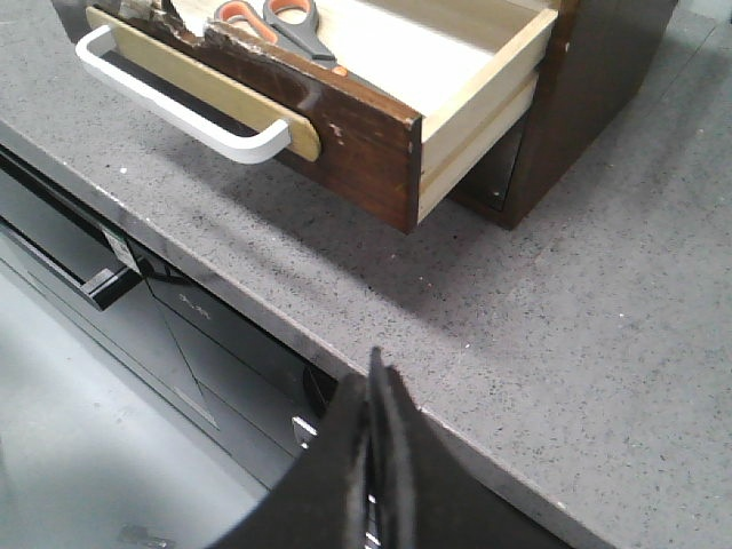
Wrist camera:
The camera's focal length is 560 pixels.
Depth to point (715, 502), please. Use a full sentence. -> The distance from the camera to point (715, 502) is 32.2 cm.
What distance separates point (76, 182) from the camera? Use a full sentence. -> From the lens, point (76, 182) is about 51.7 cm away.
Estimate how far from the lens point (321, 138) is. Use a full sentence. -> In camera coordinates, point (321, 138) has a depth of 29.9 cm.
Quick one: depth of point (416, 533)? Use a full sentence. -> Point (416, 533) appears at a camera distance of 6.3 cm.
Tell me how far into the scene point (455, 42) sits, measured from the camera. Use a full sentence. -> From the viewpoint of this photo, point (455, 42) is 40.8 cm away.
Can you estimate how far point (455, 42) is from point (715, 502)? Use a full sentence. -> The Euclidean distance from point (715, 502) to point (455, 42) measures 33.5 cm.
